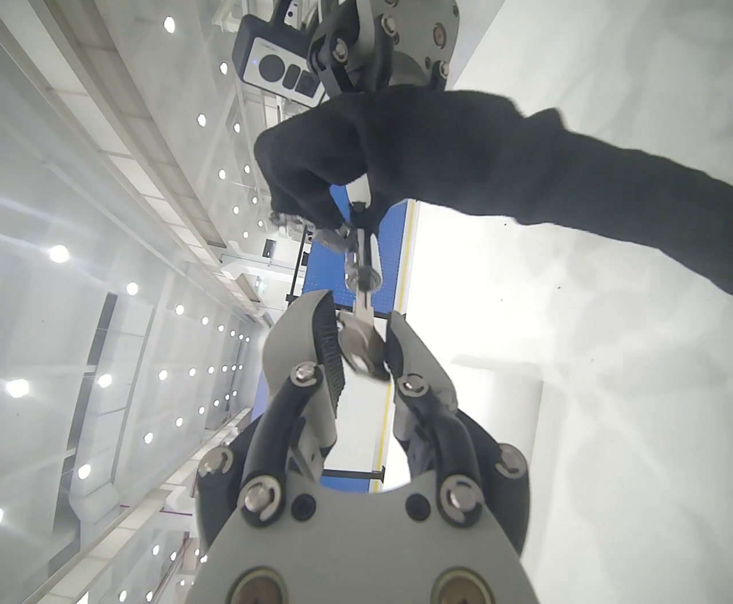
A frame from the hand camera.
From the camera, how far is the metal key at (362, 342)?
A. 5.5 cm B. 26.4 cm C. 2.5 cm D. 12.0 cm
D
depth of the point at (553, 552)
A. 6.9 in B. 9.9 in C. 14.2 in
A
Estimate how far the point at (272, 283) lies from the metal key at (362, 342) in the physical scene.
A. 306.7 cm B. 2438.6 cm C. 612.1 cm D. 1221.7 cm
C
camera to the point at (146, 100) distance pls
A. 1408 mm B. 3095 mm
B
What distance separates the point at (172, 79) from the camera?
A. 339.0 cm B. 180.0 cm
A
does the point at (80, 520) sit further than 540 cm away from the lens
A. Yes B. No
B
